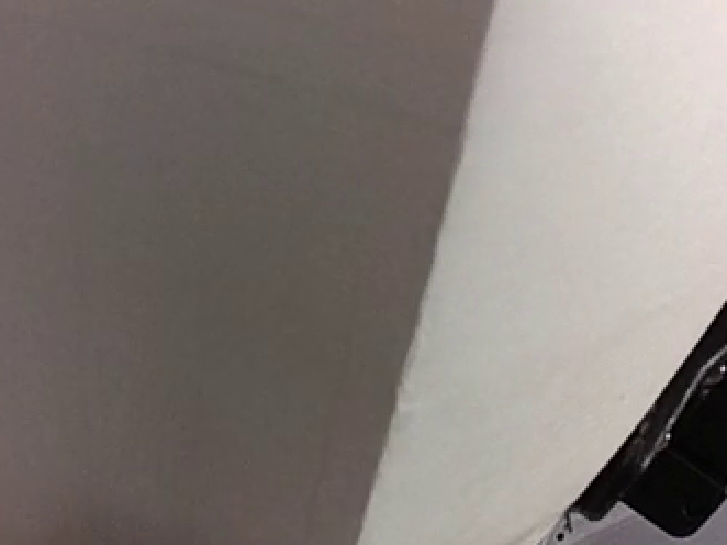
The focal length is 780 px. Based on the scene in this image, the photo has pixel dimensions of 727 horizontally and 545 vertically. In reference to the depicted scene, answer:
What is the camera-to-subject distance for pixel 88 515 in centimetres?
7.8

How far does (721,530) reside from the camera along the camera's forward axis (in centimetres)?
73.5

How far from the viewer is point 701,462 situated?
186 mm

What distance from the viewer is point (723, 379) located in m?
0.183
